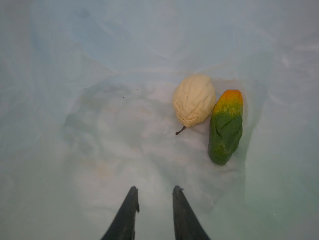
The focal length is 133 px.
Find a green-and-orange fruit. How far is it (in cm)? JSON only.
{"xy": [225, 128], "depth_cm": 19.3}
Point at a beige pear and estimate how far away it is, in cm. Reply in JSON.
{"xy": [193, 100], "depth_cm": 20.9}
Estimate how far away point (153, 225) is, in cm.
15.7
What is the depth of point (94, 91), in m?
0.30
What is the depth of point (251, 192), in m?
0.18
